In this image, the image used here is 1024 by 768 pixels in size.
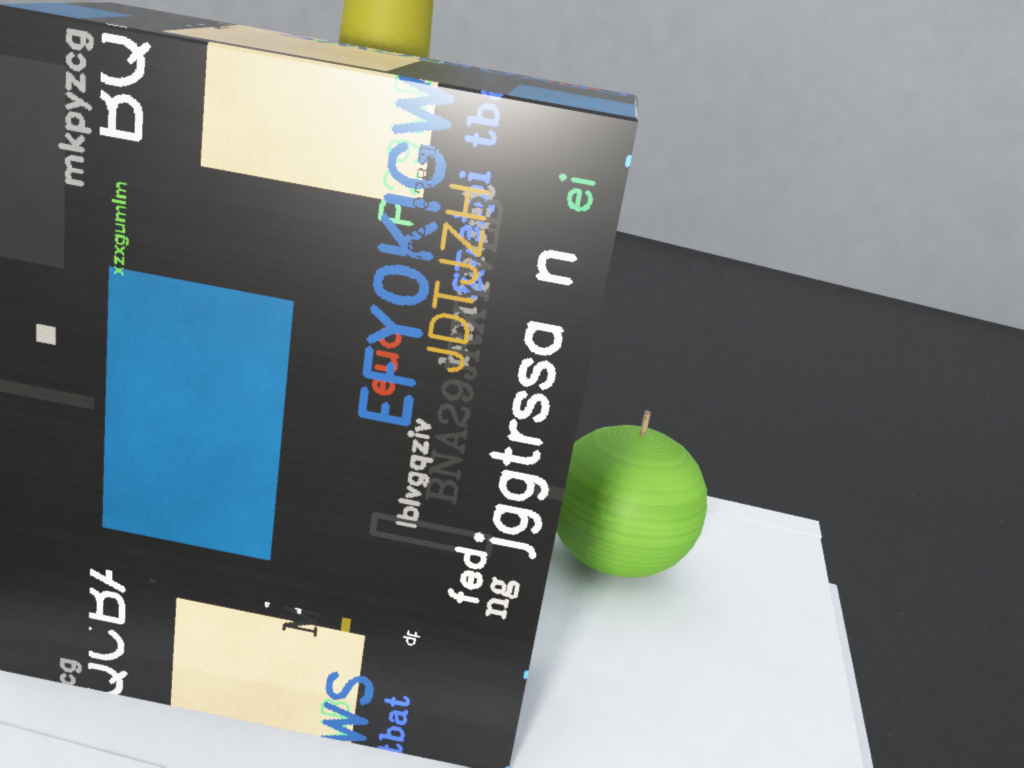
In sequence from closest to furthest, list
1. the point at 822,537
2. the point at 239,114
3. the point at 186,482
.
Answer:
the point at 239,114, the point at 186,482, the point at 822,537

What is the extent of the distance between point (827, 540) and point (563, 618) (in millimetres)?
1539

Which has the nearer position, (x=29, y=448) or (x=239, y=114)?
(x=239, y=114)

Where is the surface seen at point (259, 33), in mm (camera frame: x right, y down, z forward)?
(-70, -97, 294)

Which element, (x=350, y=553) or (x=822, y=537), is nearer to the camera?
(x=350, y=553)

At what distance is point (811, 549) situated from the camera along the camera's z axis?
485mm

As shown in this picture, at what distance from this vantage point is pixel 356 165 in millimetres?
258

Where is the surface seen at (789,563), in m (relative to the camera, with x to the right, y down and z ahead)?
(0.122, 0.079, 0.469)

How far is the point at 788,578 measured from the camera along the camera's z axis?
1.496ft

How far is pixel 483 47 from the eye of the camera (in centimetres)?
393.1

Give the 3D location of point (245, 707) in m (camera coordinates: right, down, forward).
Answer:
(-0.080, 0.097, 0.317)

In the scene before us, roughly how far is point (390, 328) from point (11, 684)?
0.17m

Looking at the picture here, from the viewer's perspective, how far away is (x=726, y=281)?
347.5 cm

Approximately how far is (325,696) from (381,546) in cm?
5.4

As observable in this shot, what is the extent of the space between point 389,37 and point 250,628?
19.0 cm

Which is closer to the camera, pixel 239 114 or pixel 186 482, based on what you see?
pixel 239 114

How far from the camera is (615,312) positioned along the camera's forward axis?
115.36 inches

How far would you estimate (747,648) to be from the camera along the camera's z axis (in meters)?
0.40

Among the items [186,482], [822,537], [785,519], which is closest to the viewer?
[186,482]

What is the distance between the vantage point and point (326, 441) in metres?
0.28

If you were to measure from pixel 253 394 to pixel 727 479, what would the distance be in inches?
70.78

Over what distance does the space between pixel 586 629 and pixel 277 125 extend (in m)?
0.22

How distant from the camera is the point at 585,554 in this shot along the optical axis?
417mm
